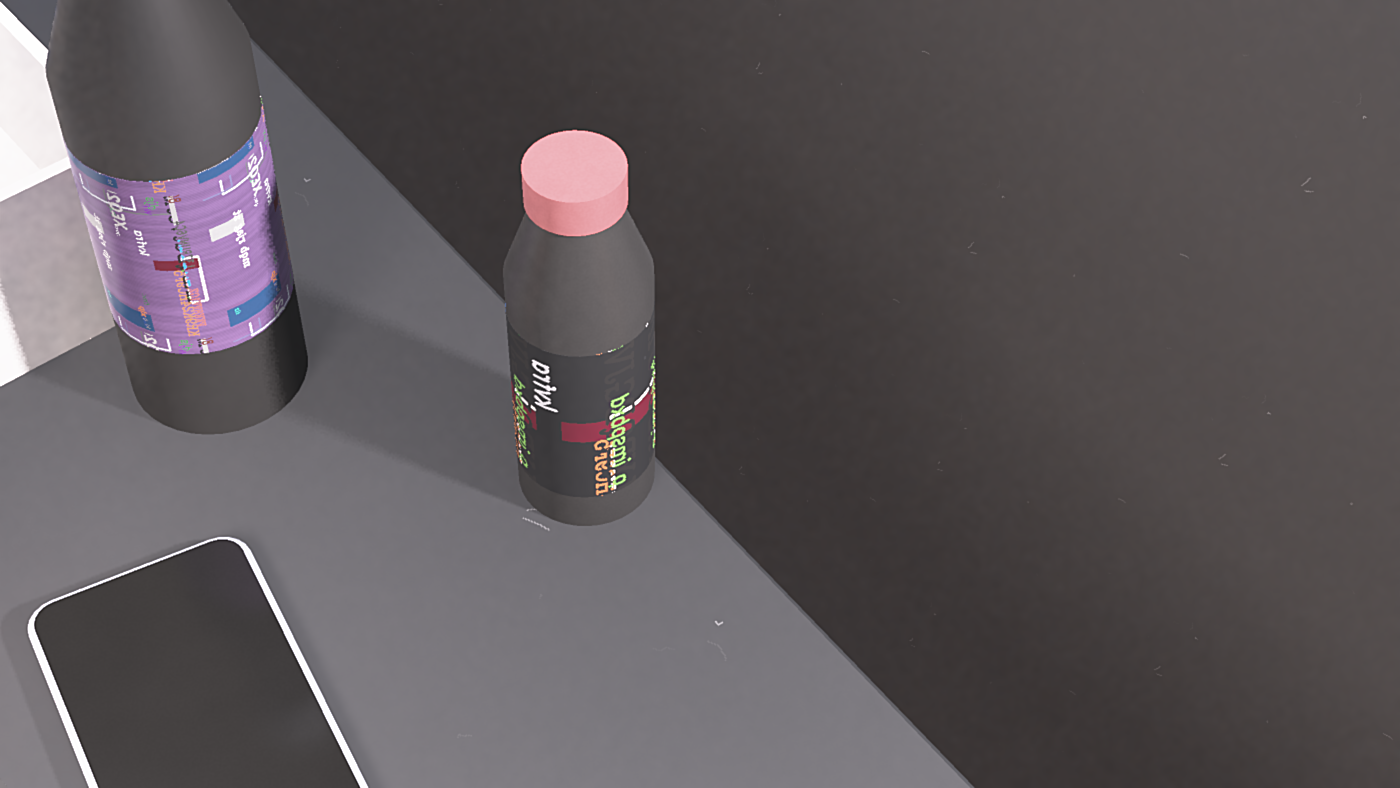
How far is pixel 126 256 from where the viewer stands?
2.169 feet

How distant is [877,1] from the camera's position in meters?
0.984

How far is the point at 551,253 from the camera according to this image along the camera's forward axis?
61.6cm

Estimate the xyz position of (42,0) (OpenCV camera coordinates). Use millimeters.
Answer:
(-266, -159, 871)

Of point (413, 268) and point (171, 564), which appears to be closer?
point (171, 564)

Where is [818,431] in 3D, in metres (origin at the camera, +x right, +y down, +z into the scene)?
(0.068, 0.021, 1.230)

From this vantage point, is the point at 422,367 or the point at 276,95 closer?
the point at 422,367

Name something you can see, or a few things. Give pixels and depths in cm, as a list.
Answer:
- bottle [581, 334]: 62.9 cm

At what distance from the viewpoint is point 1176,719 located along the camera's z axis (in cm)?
105.8

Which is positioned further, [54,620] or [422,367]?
[422,367]

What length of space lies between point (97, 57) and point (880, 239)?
1.762 feet

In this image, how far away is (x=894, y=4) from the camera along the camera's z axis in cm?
97.4

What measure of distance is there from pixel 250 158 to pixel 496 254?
2.812 ft

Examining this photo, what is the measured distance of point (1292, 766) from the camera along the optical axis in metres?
0.994

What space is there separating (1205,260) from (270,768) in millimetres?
447

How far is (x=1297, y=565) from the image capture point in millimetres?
921

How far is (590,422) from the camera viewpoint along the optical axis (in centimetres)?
65.9

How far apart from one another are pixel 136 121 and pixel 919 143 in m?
0.475
